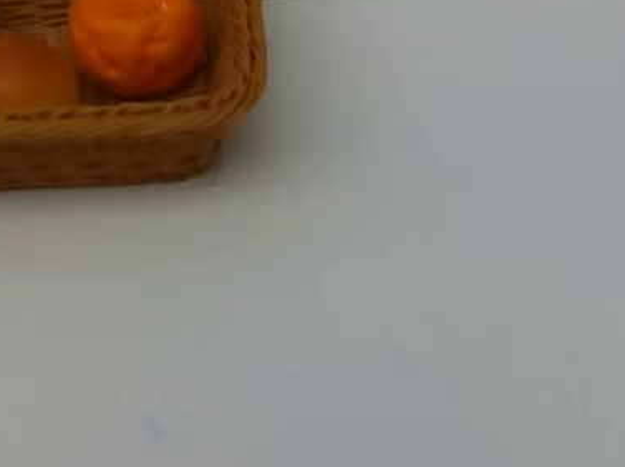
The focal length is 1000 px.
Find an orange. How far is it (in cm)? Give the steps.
Pixel: (138, 24)
Opposite edges: (70, 29), (204, 29)
Span in the image = 204 − 70 = 134 px
Physical span ≈ 7.2 cm
Depth = focal length × physical span / span in the image = 1000 × 7.2 / 134 = 53.7 cm
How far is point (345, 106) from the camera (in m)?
0.594
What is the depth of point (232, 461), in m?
0.426
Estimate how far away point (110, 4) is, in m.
0.536
